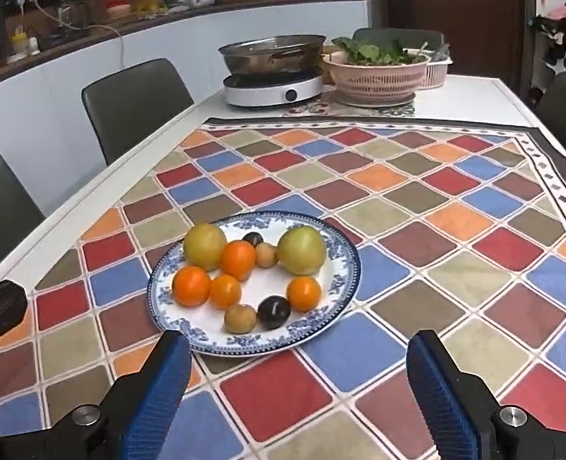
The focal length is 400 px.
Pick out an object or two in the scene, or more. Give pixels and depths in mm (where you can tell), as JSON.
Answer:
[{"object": "steel pan", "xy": [272, 52], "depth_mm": 798}, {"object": "blue-and-white plate", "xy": [190, 334]}]

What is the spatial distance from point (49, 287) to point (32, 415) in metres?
0.191

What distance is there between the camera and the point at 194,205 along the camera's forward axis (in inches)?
22.01

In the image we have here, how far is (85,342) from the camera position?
35.2 cm

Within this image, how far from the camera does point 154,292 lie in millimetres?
390

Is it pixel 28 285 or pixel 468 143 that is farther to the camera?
pixel 468 143

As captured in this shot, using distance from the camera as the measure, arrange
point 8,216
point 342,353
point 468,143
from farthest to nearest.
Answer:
point 8,216 → point 468,143 → point 342,353

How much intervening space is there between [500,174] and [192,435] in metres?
0.545

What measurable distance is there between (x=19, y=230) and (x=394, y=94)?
927mm

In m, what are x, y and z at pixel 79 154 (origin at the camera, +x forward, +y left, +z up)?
(1.227, 0.699, 0.256)

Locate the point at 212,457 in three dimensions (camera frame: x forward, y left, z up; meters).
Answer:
(0.249, 0.052, -0.163)

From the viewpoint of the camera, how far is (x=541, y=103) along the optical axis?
0.789 m

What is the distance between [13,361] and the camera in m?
0.332

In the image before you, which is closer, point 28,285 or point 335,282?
point 335,282

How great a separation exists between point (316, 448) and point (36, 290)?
1.261ft

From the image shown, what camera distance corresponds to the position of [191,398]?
0.295 metres

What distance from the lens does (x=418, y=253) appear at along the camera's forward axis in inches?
16.26

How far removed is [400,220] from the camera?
1.536 feet
